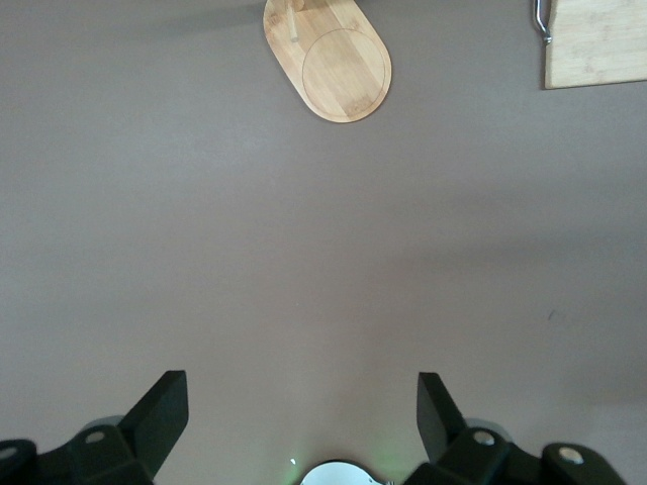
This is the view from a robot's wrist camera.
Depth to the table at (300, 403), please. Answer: 69.5 cm.
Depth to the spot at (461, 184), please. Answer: 59.9 cm.
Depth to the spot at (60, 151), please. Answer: 61.9 cm.
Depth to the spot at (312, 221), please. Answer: 62.4 cm.
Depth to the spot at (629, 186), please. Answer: 58.7 cm.
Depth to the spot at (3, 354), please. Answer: 70.4 cm.
